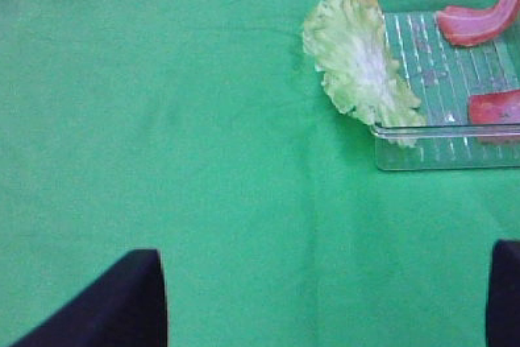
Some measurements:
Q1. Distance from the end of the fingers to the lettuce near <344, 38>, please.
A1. Estimated at 33.3 cm.

